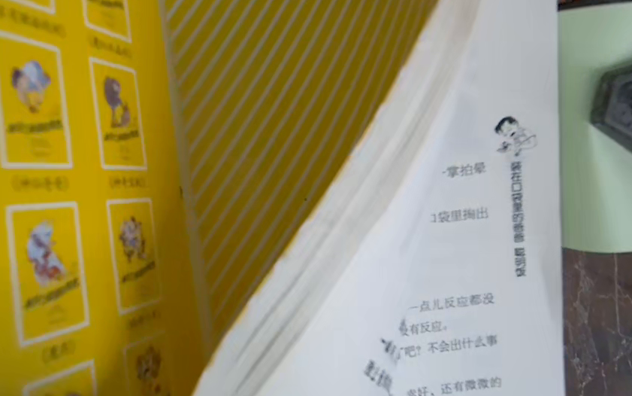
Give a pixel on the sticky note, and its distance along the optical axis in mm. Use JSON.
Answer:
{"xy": [616, 175], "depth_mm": 199}

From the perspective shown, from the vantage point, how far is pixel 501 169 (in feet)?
0.599

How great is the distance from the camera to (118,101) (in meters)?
0.101

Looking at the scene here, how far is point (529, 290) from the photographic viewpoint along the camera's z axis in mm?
189

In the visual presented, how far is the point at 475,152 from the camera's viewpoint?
0.180 metres

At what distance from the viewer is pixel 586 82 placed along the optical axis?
0.633ft

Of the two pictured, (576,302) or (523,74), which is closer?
(523,74)

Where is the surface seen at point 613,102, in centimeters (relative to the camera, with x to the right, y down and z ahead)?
(9.0, -2.8, 18.9)

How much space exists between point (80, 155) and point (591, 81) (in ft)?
0.556

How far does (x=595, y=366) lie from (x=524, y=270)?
1.214 ft

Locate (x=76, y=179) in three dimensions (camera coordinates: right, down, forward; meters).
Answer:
(-0.044, -0.003, 0.086)

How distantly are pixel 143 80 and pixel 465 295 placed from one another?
12.5cm

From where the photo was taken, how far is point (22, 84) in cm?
7.6

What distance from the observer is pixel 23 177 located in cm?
7.4

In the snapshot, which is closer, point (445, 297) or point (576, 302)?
point (445, 297)

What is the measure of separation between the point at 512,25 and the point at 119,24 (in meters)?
0.122

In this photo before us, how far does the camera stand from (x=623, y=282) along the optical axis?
23.62 inches
